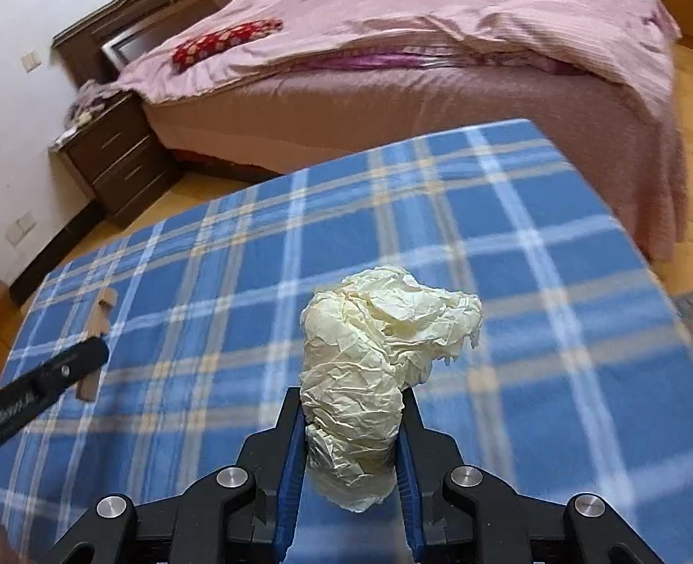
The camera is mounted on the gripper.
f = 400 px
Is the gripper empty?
No, it is holding something crumpled and cream-coloured.
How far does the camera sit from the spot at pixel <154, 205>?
About 67.2 inches from the camera.
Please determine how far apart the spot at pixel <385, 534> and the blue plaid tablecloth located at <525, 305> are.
Around 5.1 inches.
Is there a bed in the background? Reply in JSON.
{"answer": "yes"}
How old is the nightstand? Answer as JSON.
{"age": null, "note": "can't tell from the photo"}
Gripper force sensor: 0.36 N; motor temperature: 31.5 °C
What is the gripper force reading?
The gripper force sensor reads 0.36 N.
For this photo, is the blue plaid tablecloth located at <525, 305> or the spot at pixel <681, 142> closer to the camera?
It's the blue plaid tablecloth located at <525, 305>.
